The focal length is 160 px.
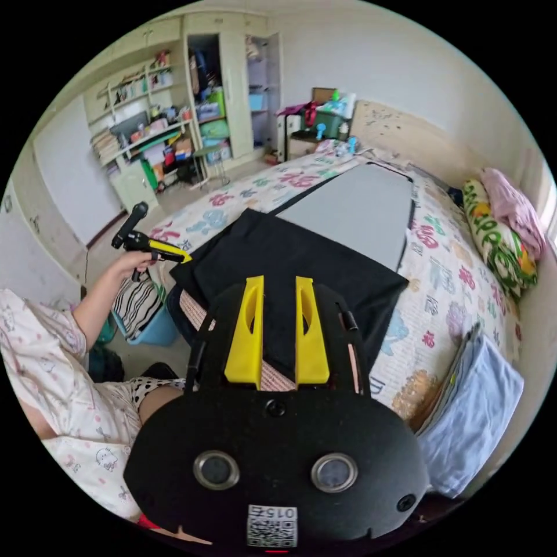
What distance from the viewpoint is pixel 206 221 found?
3.007 ft

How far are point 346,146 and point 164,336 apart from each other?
3.35 meters

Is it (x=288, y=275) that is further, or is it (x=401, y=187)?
(x=401, y=187)

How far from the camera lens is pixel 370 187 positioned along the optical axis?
3.718 feet

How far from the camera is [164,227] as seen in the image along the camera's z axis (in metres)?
0.90

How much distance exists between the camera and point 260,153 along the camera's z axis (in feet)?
11.54

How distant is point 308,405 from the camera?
4.7 centimetres

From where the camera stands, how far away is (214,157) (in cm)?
293.1

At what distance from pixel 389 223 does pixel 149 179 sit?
4.06 metres

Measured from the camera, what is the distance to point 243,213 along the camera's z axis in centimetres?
86.9

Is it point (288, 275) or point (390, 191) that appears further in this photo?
point (390, 191)

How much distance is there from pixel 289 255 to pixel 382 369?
0.58 metres

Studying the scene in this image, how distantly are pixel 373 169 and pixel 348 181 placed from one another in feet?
2.64

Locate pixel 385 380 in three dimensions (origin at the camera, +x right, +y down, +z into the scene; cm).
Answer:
(37.2, 33.5, 44.4)

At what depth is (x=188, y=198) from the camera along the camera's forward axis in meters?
2.69

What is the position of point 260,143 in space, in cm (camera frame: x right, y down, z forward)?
(-53.3, -395.2, 354.6)

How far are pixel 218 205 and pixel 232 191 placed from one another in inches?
8.55

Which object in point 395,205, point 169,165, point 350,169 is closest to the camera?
point 395,205

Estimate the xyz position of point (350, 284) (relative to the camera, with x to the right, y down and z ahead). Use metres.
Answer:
(0.277, -0.002, 0.601)

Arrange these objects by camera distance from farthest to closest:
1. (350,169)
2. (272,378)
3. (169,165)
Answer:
1. (169,165)
2. (350,169)
3. (272,378)

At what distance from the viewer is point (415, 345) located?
49.7 centimetres

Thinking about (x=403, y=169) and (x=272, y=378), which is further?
(x=403, y=169)

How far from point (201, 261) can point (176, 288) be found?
0.17 metres
